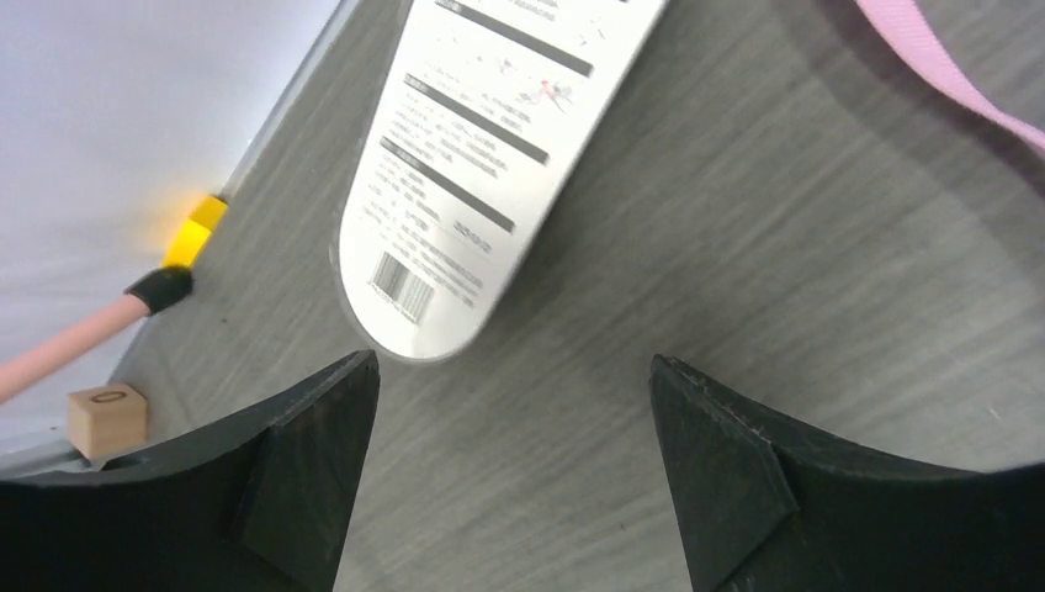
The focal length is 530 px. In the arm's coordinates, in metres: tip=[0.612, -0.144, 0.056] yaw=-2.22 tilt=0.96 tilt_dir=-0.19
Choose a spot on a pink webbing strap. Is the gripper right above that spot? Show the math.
Pink webbing strap: pixel (919, 40)
Where the gripper would land: (557, 351)
Gap right in the image ≈ 0.093 m
Gap up in the image ≈ 0.077 m
Image right, in the arm's axes = (cos(yaw), sin(yaw)) = (cos(-2.22), sin(-2.22)) = (-0.605, -0.797)
Image up, in the arm's axes = (-sin(yaw), cos(yaw)) = (0.797, -0.605)
Move = gap right * image right + gap up * image up = 0.093 * (-0.605, -0.797) + 0.077 * (0.797, -0.605) = (0.005, -0.121) m
Goal = tip + move = (0.612, -0.144) + (0.005, -0.121) = (0.617, -0.265) m
Distance to move = sqrt(0.005^2 + (-0.121)^2) = 0.121 m
Lined up (within 0.02 m)? 0.121 >= 0.02, so no
